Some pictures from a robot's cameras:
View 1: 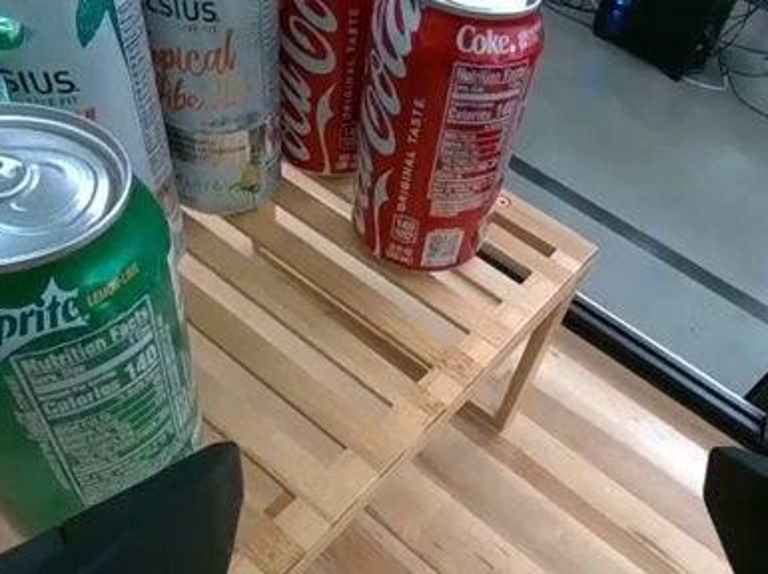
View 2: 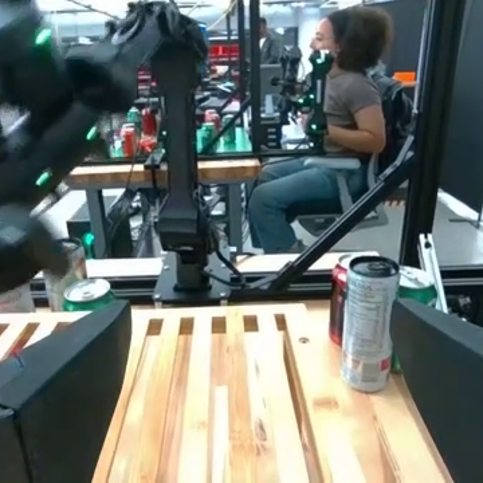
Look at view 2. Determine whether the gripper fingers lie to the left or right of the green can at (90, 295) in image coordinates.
right

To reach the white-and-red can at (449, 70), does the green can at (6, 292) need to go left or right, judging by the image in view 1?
right

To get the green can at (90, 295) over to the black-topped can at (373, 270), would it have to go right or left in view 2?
right

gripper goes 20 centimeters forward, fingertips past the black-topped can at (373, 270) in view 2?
no

